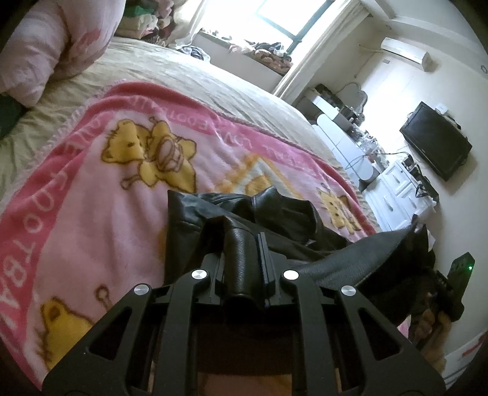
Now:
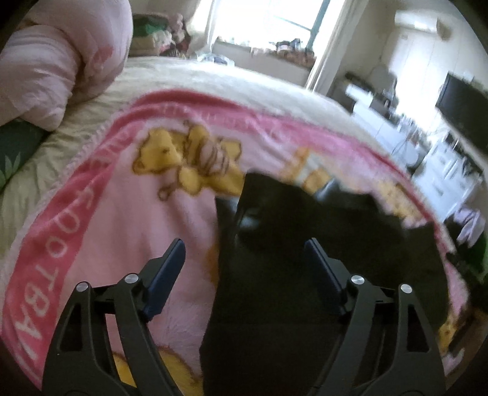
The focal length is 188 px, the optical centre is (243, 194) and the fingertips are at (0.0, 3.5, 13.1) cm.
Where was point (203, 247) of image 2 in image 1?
[155, 231]
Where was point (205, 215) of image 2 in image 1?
[158, 205]
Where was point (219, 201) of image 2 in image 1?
[170, 194]
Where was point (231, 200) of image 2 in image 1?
[181, 195]
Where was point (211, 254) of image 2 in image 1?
[160, 237]
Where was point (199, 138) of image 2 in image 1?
[160, 135]
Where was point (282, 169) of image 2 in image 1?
[229, 171]
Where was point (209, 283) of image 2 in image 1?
[158, 260]
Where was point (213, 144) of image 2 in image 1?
[172, 142]
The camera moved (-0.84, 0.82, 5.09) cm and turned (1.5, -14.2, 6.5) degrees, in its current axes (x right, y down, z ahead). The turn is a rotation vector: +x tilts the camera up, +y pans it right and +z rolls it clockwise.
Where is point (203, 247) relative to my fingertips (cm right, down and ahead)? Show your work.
Match in image 1: (155, 231)
Lens distortion: small
With the camera's turn undone = (155, 231) rotated by (-1.5, 14.2, -6.5) degrees = (211, 240)
Disparity in x = 211 - 203 = 8 px, too small to triangulate
Depth by eye ≈ 19.7 cm
Right of the camera ≈ -4.4 cm
Down from the camera ≈ 5.9 cm
Offset = (right, down, depth) - fingertips = (-4.4, 5.9, 19.7) - (0.0, 3.5, 13.1) = (-4.4, 2.4, 6.6) cm
Is that point where the fingertips would close? no
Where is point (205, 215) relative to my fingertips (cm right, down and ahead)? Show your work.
Match in image 1: (158, 205)
Lens distortion: small
With the camera's turn undone = (158, 205) rotated by (-1.5, 14.2, -6.5) degrees = (211, 215)
Disparity in x = 211 - 205 = 6 px, too small to triangulate
Depth by eye ≈ 22.8 cm
Right of the camera ≈ -4.7 cm
Down from the camera ≈ 2.7 cm
Offset = (right, down, depth) - fingertips = (-4.7, 2.7, 22.8) - (0.0, 3.5, 13.1) = (-4.7, -0.8, 9.7) cm
Is that point where the fingertips would close? no
